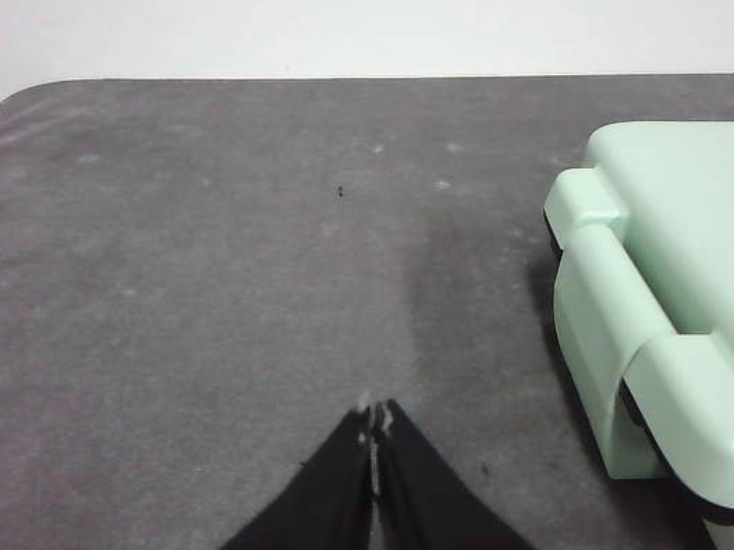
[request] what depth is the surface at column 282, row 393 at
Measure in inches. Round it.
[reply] 11in
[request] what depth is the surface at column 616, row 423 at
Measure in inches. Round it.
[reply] 9in
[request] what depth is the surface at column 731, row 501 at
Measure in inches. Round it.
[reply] 7in
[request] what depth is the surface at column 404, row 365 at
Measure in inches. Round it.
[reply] 12in
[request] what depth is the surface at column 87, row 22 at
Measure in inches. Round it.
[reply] 26in
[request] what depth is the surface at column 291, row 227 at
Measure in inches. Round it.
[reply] 16in
